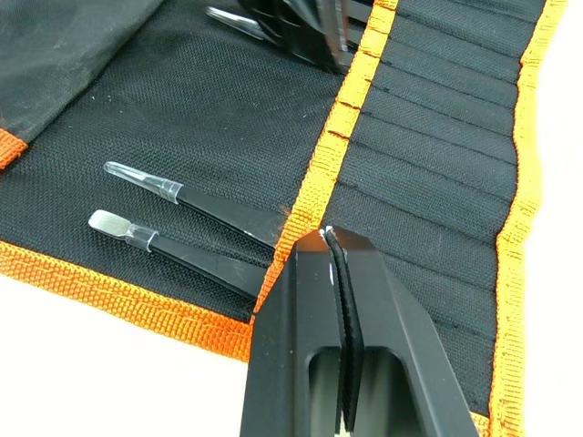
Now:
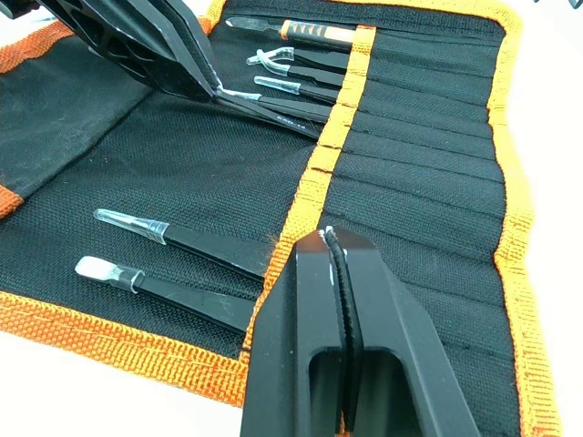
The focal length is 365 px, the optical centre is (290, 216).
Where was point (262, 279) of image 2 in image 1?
[273, 249]
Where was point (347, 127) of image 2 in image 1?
[368, 82]
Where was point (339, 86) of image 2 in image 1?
[364, 24]
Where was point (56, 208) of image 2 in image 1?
[65, 156]
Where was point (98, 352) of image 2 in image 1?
[119, 311]
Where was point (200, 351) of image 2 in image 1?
[214, 315]
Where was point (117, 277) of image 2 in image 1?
[131, 234]
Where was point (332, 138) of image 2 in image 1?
[351, 95]
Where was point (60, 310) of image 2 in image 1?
[79, 270]
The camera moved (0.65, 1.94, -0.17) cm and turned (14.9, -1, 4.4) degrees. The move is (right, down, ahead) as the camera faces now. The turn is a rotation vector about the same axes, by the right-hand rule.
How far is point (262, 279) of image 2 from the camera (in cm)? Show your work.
In image 1: (273, 249)
Lens distortion: small
With the camera's turn undone = (273, 249) rotated by (-14.9, 1, -4.4) degrees = (285, 350)
Disparity in y = 350 - 279 = 71 px
Pixels from centre = 350 - 216 = 134 px
Depth = (focal length · move down - pixels from centre · move ahead) / disparity = (365 · 1.94 - 134 · (-0.17)) / 71 = (708.1 - (-22.78)) / 71 = 730.88 / 71 = 10.3 cm
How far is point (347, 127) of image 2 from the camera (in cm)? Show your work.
In image 1: (368, 82)
Lens distortion: small
With the camera's turn undone = (368, 82) rotated by (-14.9, 1, -4.4) degrees = (363, 177)
Disparity in y = 177 - 127 = 50 px
Pixels from centre = 177 - 216 = -39 px
Depth = (focal length · move down - pixels from centre · move ahead) / disparity = (365 · 1.94 - (-39) · (-0.17)) / 50 = (708.1 - 6.63) / 50 = 701.47 / 50 = 14.0 cm
